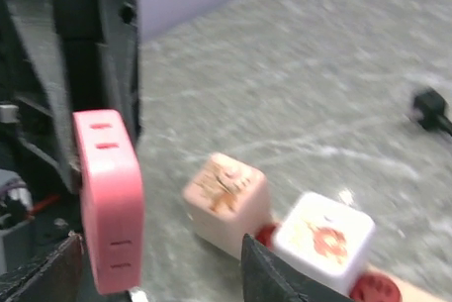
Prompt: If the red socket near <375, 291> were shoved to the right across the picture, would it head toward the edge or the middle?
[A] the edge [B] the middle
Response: [A] the edge

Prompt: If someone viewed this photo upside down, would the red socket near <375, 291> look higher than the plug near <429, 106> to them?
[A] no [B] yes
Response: [B] yes

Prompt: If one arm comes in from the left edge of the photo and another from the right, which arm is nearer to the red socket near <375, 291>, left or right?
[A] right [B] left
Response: [A] right

